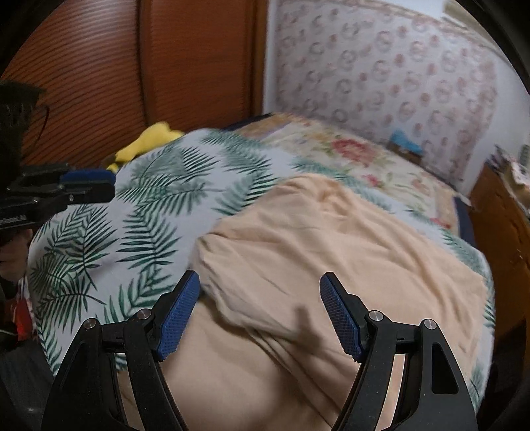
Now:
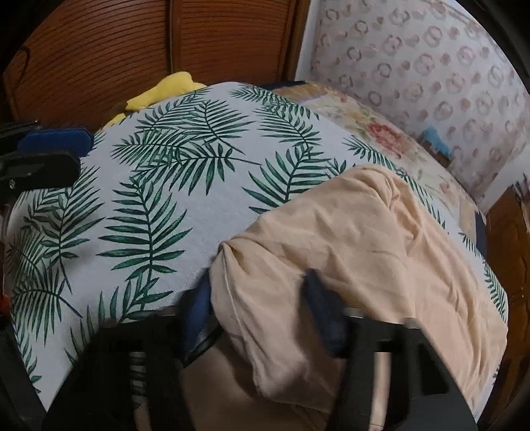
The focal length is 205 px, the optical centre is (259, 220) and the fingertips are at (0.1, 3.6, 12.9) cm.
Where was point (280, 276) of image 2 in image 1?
[231, 249]
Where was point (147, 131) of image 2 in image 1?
[141, 177]
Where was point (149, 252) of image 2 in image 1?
[154, 254]
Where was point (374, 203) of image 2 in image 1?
[296, 200]
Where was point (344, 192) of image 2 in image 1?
[279, 196]
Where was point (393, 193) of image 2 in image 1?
[320, 190]
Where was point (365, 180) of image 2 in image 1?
[294, 185]
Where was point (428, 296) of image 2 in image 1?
[365, 258]
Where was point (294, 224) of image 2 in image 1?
[243, 221]
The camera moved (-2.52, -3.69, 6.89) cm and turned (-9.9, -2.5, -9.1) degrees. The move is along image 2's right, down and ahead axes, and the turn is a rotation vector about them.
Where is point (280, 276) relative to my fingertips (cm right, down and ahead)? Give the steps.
Match in image 1: (231, 249)
Lens distortion: small
With the camera's turn undone = (231, 249) rotated by (9.9, 2.5, 9.1) degrees = (239, 209)
Parallax in y = 209 - 276 = -67 px
Pixels from centre = 209 - 220 = -11 px
Depth = (focal length * move down - pixels from centre * move ahead) / parallax = (205 * (-3.69) - (-11) * 6.89) / (-67) = (-756.45 - (-75.79)) / (-67) = -680.66 / (-67) = 10.2 cm
Right of the camera = (x - centre x) * depth / focal length = (280 - 259) * 10.2 / 205 = 1.0 cm
Down from the camera = (y - centre y) * depth / focal length = (276 - 220) * 10.2 / 205 = 2.8 cm
From the fingertips = (right, down, depth) - fingertips = (1.0, 2.8, 10.2) - (0.1, 3.6, 12.9) = (0.9, -0.8, -2.7) cm
Between the fingers? maybe
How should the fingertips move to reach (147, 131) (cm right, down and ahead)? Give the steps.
Match in image 1: (141, 177)
Lens distortion: too large to triangulate
Depth ~ 20.4 cm
Right of the camera ~ -13.5 cm
Down from the camera ~ -10.7 cm
From the fingertips = (right, down, depth) - fingertips = (-13.5, -10.7, 20.4) - (0.1, 3.6, 12.9) = (-13.6, -14.3, 7.5) cm
Between the fingers? no
